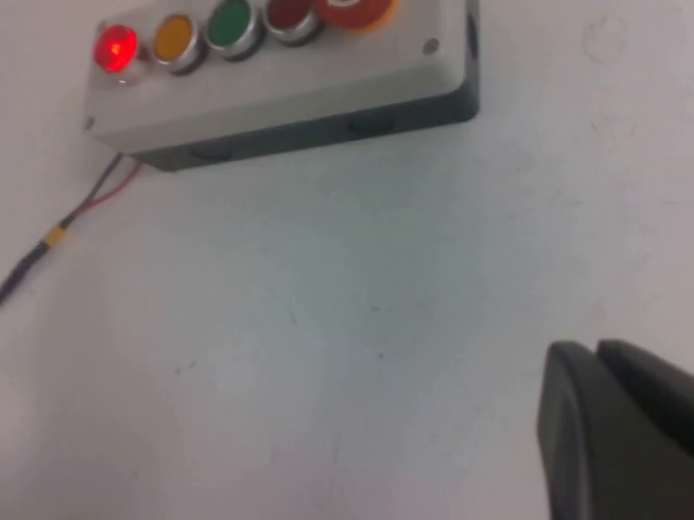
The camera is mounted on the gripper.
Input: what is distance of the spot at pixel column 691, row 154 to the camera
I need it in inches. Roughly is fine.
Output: approx. 11 in
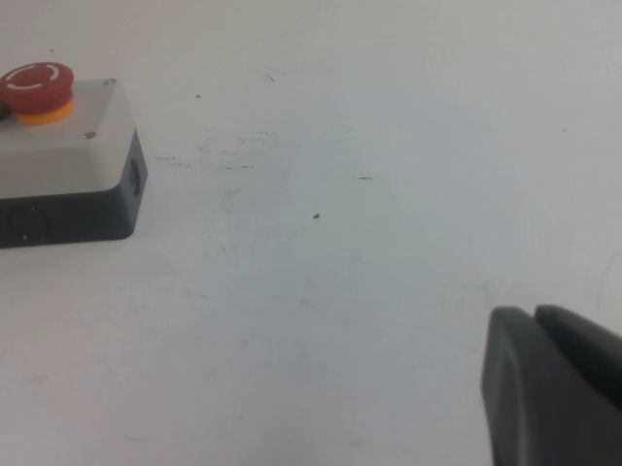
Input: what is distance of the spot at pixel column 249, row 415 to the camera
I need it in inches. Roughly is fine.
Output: approx. 10 in
